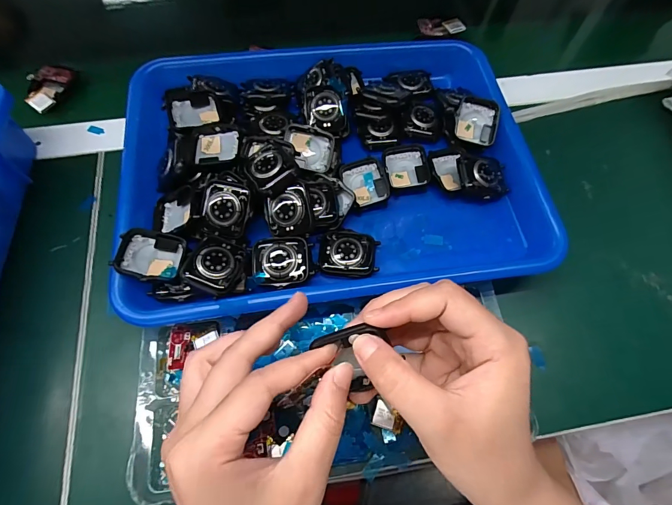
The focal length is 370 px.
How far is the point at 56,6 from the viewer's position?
3.966 ft

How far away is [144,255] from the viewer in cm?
26.3

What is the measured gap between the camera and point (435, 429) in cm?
16.4

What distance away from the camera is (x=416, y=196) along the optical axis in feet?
1.002

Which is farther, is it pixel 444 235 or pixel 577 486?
pixel 577 486

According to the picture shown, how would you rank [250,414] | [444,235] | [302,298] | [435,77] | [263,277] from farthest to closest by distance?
1. [435,77]
2. [444,235]
3. [263,277]
4. [302,298]
5. [250,414]

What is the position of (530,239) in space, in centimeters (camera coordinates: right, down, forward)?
(15.4, -1.0, 29.2)

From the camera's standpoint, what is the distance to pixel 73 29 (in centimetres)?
126.9

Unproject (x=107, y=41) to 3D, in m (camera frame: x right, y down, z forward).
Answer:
(-0.860, -0.792, 1.388)

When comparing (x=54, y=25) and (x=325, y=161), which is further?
(x=54, y=25)

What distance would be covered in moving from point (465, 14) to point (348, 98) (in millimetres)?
650

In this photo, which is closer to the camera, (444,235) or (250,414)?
(250,414)

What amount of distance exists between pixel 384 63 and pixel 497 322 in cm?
31.3

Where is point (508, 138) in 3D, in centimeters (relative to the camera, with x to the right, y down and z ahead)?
(14.8, -9.8, 31.7)

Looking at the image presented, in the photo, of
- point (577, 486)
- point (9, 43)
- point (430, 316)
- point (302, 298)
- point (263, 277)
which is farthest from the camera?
point (9, 43)

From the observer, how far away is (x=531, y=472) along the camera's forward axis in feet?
0.583

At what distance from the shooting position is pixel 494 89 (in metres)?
0.341

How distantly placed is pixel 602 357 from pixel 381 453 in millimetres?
188

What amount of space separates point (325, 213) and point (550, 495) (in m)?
0.215

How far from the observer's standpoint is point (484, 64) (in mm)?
352

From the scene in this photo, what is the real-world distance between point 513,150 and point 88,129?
0.389 metres

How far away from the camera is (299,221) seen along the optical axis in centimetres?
27.1
